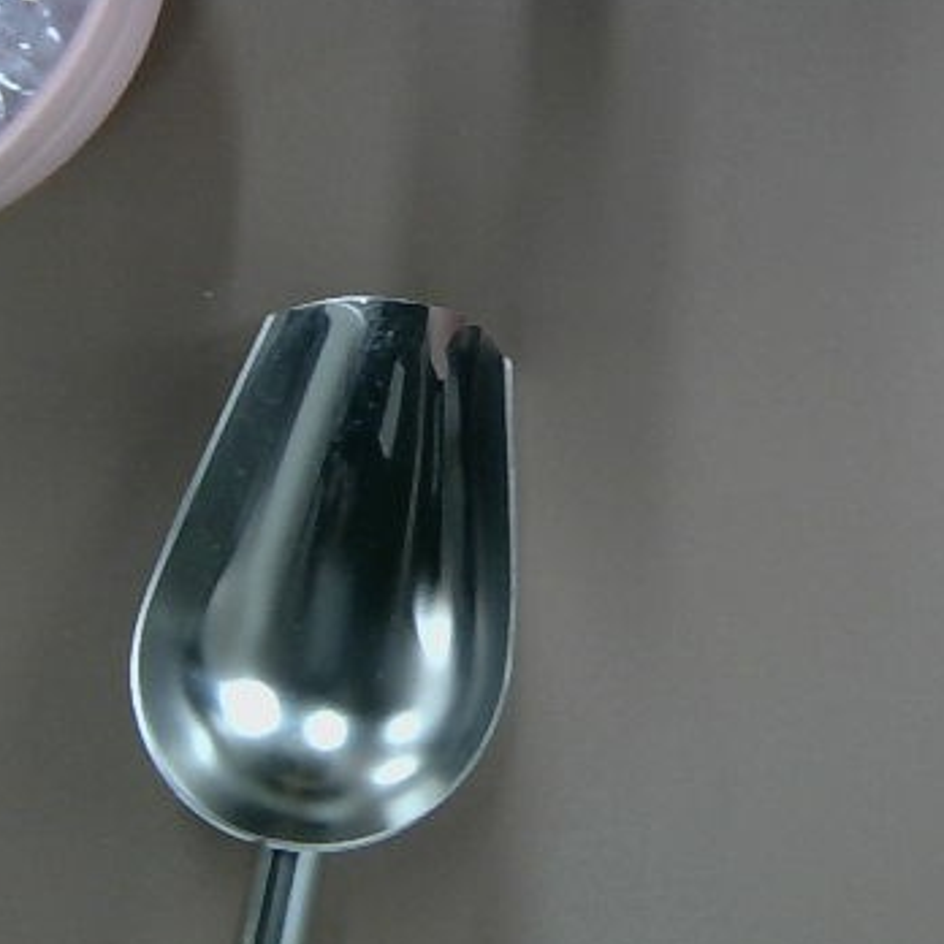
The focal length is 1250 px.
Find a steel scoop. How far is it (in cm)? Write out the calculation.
Location: (321, 649)
Edges: (153, 581), (496, 718)
Size in pixels = √((496 - 153)² + (718 - 581)²) = 369 px
Physical size ≈ 9.5 cm
Depth = focal length × physical size / size in pixels = 1250 × 9.5 / 369 = 32.2 cm
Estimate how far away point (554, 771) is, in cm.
35.2
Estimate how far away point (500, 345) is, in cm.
36.0
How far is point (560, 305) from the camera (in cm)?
36.0
